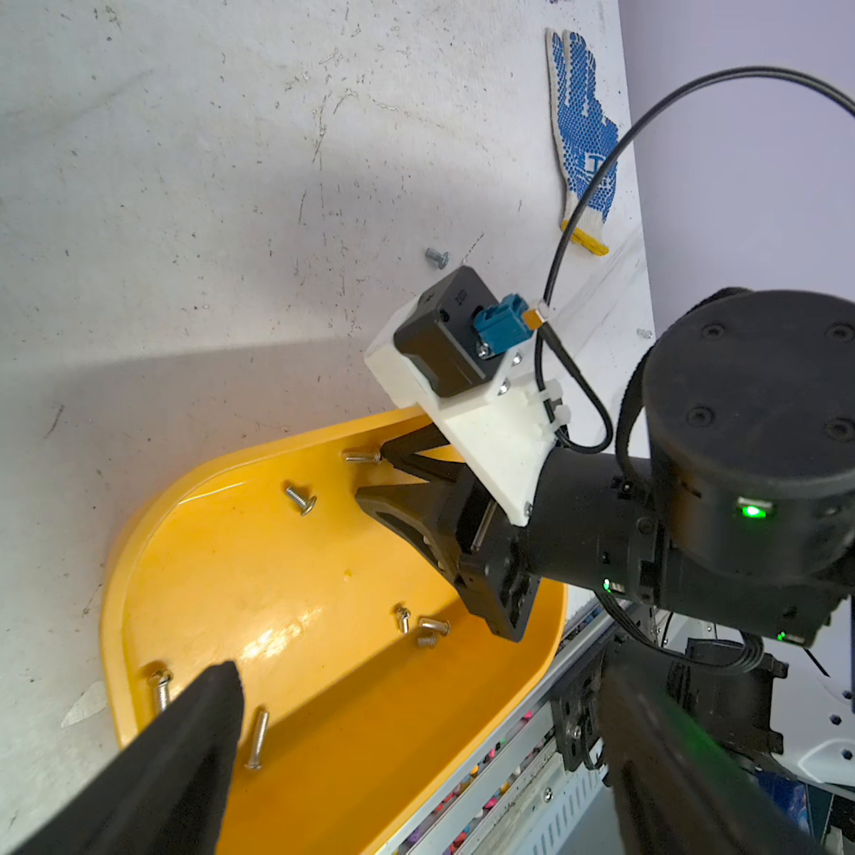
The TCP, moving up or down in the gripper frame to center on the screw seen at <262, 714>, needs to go 13.6 cm down.
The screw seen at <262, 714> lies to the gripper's left.
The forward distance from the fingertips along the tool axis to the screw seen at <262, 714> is 8.6 cm.
